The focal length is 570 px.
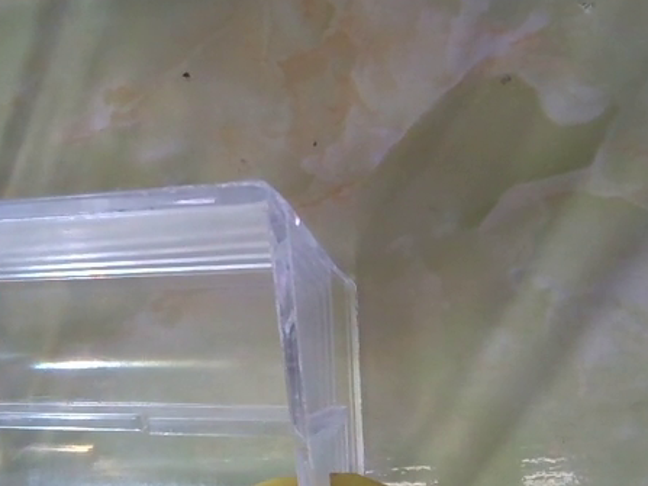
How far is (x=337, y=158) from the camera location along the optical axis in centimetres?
12.8

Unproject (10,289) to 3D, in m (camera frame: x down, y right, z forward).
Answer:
(0.012, -0.082, 0.143)

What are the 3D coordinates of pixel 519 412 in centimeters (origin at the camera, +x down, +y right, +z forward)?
(3.9, 4.5, 12.9)

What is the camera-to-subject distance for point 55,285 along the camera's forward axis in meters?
0.141

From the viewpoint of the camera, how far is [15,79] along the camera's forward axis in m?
0.137

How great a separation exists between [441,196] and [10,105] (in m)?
0.106

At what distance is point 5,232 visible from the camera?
135 mm

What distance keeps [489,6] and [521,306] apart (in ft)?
0.210

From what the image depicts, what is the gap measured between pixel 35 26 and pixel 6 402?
0.318 ft

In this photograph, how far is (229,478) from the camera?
141 millimetres

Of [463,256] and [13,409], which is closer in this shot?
[463,256]

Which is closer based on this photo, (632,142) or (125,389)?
(632,142)

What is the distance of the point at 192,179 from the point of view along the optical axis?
133 millimetres

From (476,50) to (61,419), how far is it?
137 millimetres

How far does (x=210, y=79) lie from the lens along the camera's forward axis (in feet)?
0.427

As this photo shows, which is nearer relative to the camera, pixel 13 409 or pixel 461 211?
pixel 461 211

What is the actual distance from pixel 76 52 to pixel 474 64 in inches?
3.59

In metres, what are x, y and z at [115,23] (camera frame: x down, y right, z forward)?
(-0.050, -0.048, 0.132)

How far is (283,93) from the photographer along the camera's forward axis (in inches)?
5.06

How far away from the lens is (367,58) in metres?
0.125

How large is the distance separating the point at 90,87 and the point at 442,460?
0.122m
